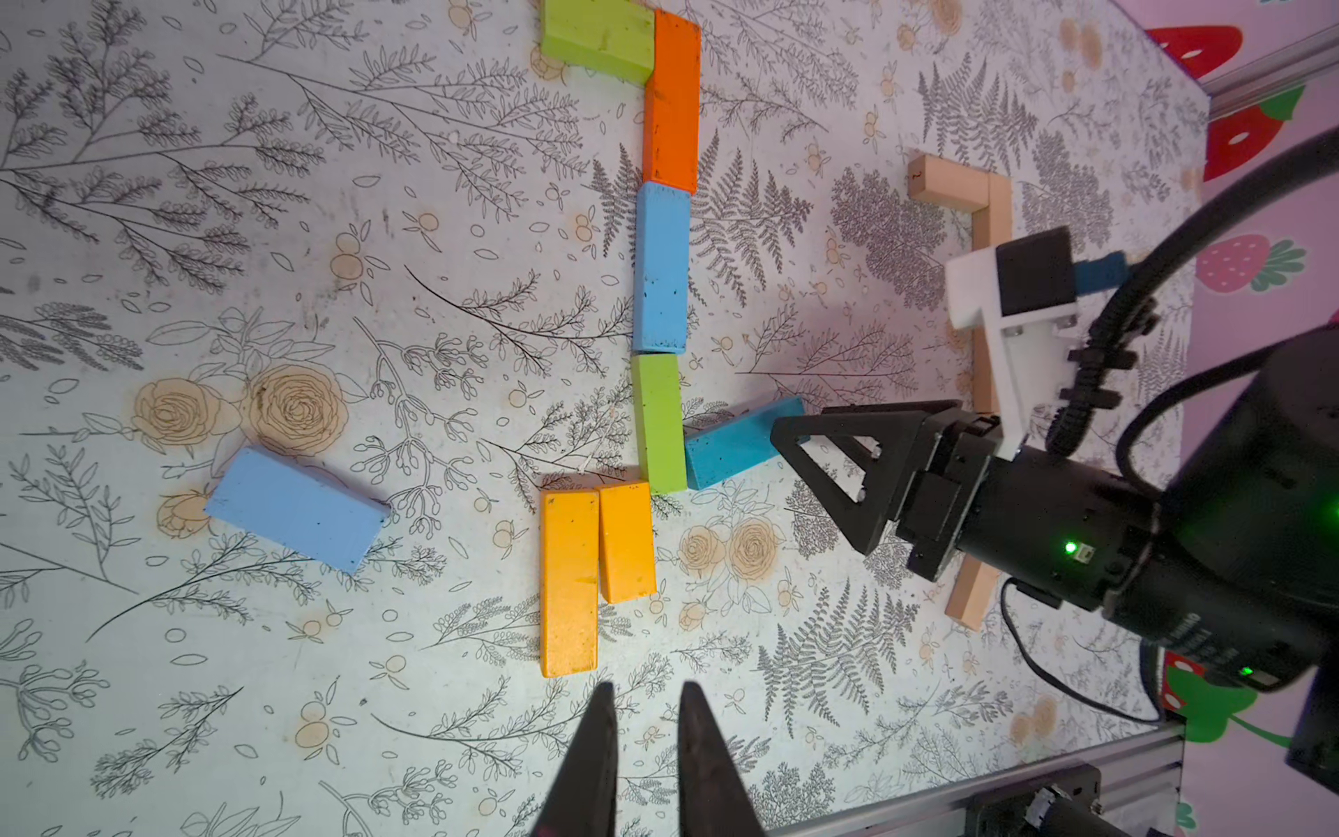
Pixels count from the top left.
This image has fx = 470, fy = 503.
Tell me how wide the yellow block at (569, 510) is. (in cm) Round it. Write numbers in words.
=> Three centimetres.
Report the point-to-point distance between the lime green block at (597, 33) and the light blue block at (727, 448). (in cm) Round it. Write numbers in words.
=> Twenty-two centimetres.
